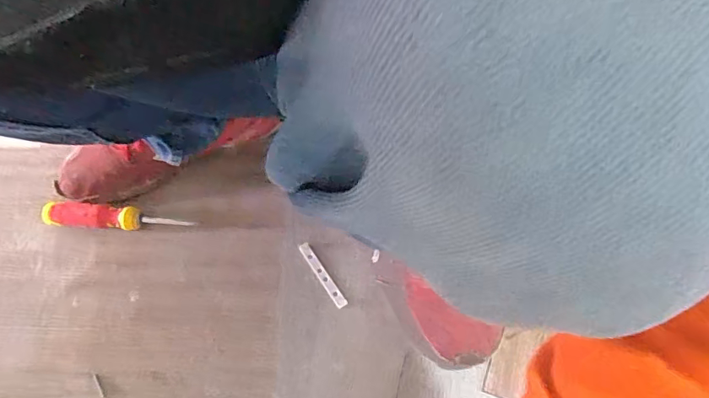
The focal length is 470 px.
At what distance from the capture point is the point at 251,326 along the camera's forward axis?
480 millimetres

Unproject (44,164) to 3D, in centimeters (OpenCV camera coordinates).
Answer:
(-38.4, -4.2, 58.4)

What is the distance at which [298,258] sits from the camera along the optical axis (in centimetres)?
52.0

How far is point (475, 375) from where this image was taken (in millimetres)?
450

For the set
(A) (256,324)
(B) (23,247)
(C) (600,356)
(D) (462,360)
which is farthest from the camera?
(B) (23,247)

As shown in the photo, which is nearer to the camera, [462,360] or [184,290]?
[462,360]

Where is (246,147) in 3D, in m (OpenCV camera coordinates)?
(-0.139, -0.067, 0.605)

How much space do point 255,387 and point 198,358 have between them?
0.212 ft

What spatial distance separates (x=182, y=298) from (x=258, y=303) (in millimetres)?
79

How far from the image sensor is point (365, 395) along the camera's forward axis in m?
0.444

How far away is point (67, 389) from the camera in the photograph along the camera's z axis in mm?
450

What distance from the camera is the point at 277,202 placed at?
0.555 meters

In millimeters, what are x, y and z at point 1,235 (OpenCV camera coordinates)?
(-402, 42, 537)

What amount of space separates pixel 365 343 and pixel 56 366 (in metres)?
0.302

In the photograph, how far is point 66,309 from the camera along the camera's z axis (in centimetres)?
49.2

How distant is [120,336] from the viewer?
475 mm

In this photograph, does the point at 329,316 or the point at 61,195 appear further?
the point at 61,195

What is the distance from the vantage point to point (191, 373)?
454 millimetres

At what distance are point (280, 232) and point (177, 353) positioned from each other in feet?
0.534

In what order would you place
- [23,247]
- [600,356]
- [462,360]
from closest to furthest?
[600,356]
[462,360]
[23,247]

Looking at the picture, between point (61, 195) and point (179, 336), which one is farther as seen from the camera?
point (61, 195)

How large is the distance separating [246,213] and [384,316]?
0.198 meters

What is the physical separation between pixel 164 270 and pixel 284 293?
0.133m
